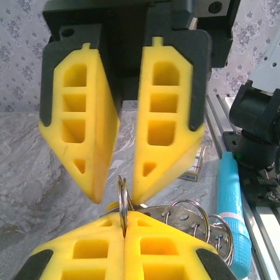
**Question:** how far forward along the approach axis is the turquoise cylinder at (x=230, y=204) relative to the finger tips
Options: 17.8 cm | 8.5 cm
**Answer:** 17.8 cm

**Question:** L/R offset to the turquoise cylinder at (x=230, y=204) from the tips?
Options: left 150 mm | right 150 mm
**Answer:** right 150 mm

